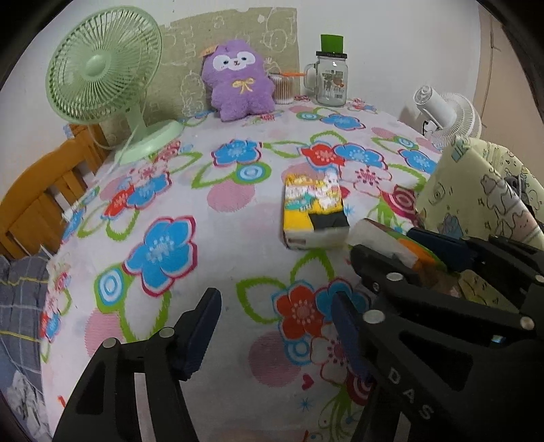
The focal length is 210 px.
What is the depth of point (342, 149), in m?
0.27
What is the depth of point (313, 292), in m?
0.14
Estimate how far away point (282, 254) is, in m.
0.17
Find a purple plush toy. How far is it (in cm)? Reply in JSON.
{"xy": [233, 71], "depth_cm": 31.5}
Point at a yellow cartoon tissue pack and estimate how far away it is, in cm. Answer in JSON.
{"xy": [314, 217], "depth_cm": 15.7}
